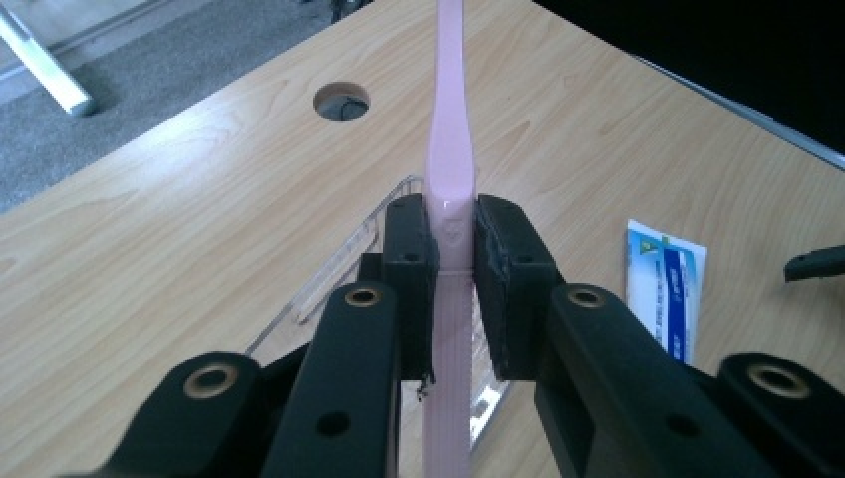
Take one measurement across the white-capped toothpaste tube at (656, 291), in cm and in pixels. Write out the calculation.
Actual size ≈ 4.8 cm
Opposite edges: (627, 288), (700, 297)
Size in pixels = √((700 − 627)² + (297 − 288)²) = 74 px
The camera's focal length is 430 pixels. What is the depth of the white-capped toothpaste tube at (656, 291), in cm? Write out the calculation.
Distance from the camera = focal length × actual size / size in pixels = 430 × 4.8 / 74 = 27.9 cm
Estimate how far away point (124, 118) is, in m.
1.128
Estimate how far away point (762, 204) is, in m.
0.351
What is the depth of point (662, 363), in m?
0.061
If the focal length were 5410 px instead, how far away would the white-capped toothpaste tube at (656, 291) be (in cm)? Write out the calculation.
Distance from the camera = focal length × actual size / size in pixels = 5410 × 4.8 / 74 = 350.9 cm
